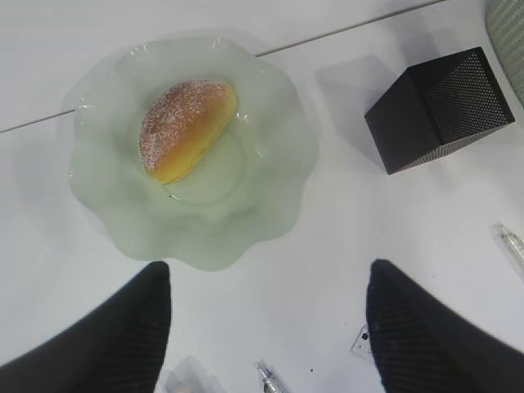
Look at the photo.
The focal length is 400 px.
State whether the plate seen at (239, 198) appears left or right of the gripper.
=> Easy: left.
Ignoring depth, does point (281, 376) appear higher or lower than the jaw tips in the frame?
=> Point (281, 376) is lower in the frame.
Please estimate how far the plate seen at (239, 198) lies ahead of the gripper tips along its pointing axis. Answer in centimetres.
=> Looks like 27.5 cm.
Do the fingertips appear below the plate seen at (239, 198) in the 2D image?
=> Yes.
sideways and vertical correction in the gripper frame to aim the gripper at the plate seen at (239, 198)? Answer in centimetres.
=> To center the plate seen at (239, 198) on the tool axis, the gripper moves 2.7 cm left and 8.9 cm down.
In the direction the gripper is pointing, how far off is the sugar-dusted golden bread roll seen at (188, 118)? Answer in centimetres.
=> 25.1 cm.
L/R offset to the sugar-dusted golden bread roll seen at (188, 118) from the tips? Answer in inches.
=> For the sugar-dusted golden bread roll seen at (188, 118): 2.7 in left.
